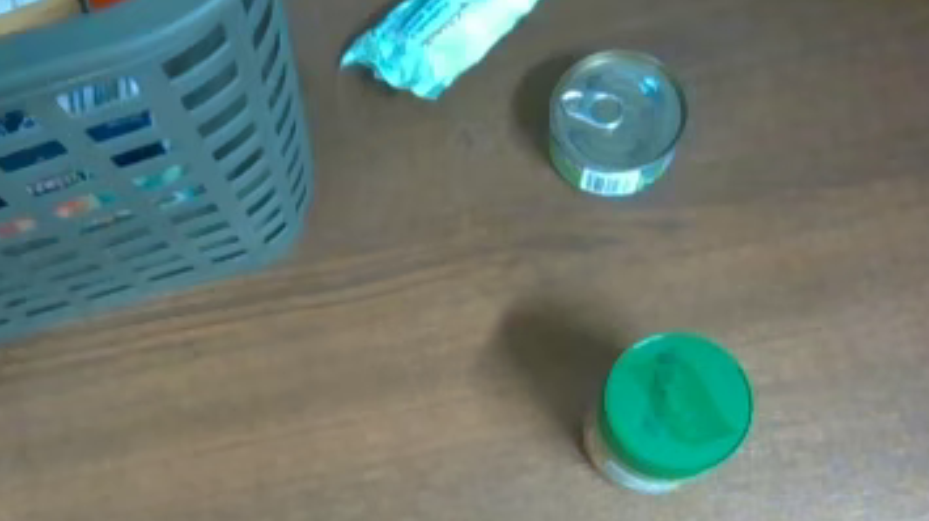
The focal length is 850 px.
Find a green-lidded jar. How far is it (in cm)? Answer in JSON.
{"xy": [671, 414], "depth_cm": 38.3}
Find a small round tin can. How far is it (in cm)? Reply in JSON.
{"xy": [618, 103], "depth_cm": 47.7}
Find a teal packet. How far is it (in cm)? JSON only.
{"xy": [461, 11], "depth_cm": 50.0}
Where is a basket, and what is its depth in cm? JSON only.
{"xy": [56, 174], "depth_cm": 31.4}
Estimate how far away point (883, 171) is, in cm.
48.1
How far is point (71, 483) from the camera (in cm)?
50.2
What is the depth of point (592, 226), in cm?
49.6
